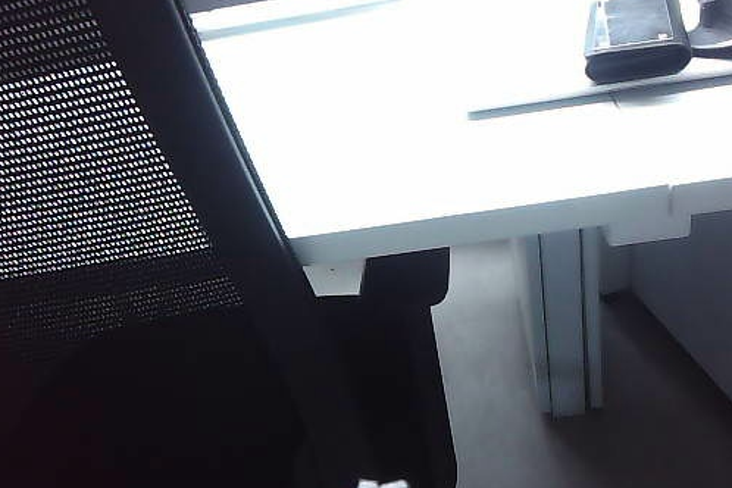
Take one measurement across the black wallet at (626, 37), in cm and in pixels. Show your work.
Actual span: about 8.6 cm
Edges: (586, 44), (684, 29)
Apparent span = sqrt((684 - 586)^2 + (44 - 29)^2) = 99 px
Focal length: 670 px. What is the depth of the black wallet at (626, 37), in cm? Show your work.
Depth = focal length * actual span / apparent span = 670 * 8.6 / 99 = 58.2 cm
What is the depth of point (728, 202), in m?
0.456
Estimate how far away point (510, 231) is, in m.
0.464
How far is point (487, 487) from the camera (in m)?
1.238
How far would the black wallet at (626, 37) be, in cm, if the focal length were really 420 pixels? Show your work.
Depth = focal length * actual span / apparent span = 420 * 8.6 / 99 = 36.5 cm
